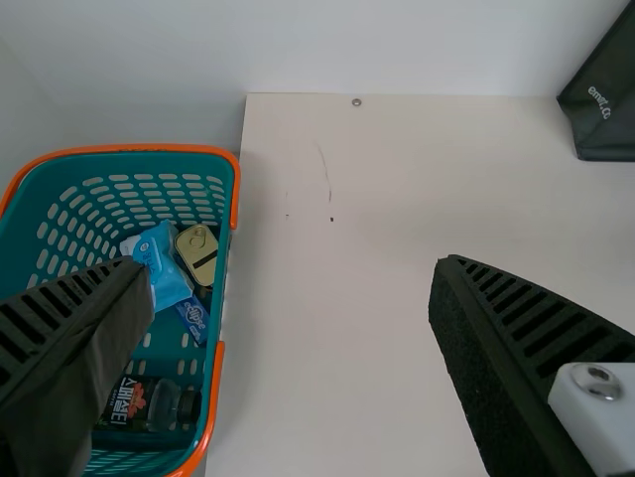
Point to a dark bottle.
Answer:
(149, 403)

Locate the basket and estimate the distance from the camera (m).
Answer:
[220,298], 0.388 m

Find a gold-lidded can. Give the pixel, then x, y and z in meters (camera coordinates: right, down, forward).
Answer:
(197, 252), at (-0.178, 0.030, 0.575)

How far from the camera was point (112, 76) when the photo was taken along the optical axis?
568 millimetres

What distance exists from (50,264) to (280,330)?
0.306 m

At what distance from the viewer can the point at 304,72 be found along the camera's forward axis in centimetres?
56.4

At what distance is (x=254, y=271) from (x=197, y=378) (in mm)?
194

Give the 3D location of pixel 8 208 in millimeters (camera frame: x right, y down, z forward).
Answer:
(-350, -28, 434)

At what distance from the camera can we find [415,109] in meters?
0.584

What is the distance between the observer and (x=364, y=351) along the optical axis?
1.391 feet

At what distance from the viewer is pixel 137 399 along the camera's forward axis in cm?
46.1

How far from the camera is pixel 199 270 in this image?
0.562 metres

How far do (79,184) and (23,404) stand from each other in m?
0.539

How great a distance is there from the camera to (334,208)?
1.659ft

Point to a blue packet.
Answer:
(162, 263)

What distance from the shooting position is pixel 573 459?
0.057 m

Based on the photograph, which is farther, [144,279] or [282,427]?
[282,427]

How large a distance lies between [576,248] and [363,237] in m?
0.269

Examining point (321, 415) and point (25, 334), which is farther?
point (321, 415)

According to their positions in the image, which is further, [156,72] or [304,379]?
[156,72]

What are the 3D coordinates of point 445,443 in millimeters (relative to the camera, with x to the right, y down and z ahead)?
(128, 211, 384)
